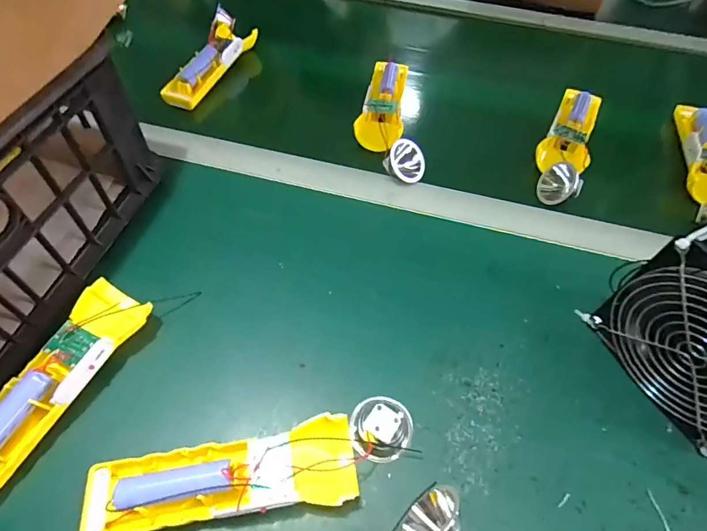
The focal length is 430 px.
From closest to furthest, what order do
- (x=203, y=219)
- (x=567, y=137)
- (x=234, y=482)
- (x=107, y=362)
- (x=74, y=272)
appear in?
(x=234, y=482)
(x=107, y=362)
(x=74, y=272)
(x=203, y=219)
(x=567, y=137)

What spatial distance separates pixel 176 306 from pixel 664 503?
381 mm

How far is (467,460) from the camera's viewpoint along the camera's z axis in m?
0.30

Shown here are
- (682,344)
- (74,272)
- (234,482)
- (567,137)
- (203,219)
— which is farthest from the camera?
(567,137)

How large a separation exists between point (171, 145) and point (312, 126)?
3.207 ft

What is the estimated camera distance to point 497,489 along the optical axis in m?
0.29

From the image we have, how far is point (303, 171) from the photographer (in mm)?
448

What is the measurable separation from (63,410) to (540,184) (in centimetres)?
46.3

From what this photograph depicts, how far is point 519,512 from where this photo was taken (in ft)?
0.92

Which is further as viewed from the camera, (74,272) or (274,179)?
(274,179)

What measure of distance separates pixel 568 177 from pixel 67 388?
465 millimetres

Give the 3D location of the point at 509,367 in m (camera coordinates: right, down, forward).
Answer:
(0.122, 0.080, 0.337)

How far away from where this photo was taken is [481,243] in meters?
0.41

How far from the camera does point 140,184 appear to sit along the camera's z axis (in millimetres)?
406

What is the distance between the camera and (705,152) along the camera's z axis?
461mm

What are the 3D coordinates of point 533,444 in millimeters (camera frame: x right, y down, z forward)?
(128, 128, 306)

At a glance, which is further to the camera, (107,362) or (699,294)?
(107,362)

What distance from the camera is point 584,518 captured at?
0.921 feet

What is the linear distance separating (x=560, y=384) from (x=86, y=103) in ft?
1.37

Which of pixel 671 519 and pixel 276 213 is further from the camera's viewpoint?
pixel 276 213

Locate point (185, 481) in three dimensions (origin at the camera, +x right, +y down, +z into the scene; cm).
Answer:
(-9.9, 12.8, 25.4)

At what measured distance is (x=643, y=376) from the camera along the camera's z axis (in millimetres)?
324

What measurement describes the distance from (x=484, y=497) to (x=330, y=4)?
1260 millimetres
